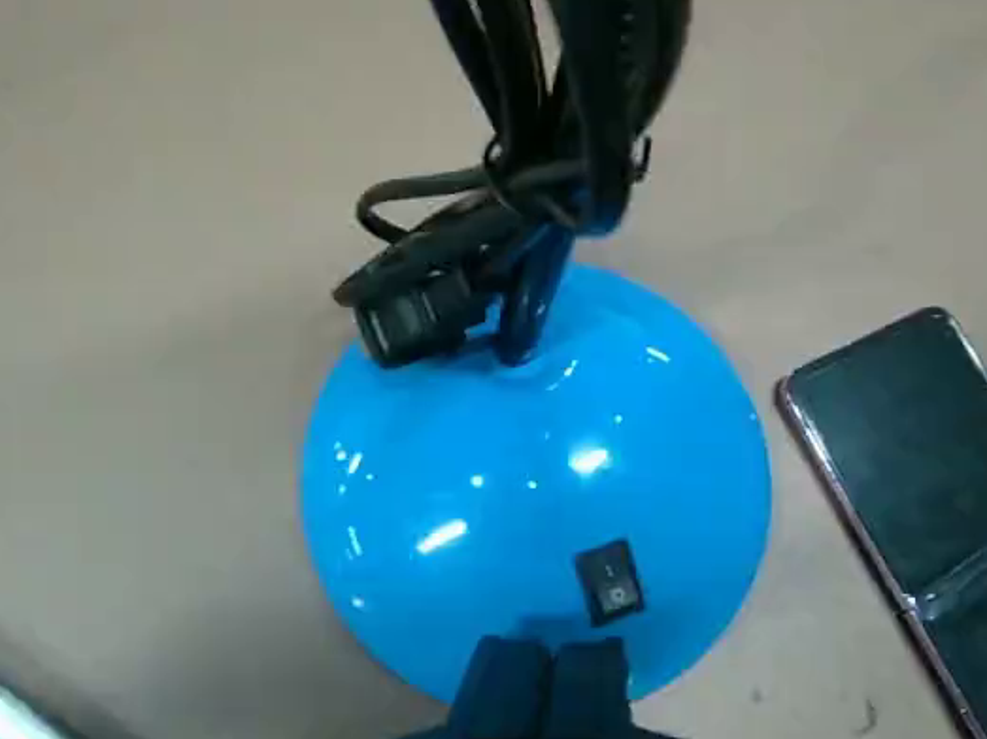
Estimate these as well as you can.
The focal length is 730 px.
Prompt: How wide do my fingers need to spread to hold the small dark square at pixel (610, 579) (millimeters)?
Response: 13 mm

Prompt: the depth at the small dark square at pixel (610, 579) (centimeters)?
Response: 18.4 cm

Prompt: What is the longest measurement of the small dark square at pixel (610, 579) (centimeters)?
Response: 1.9 cm

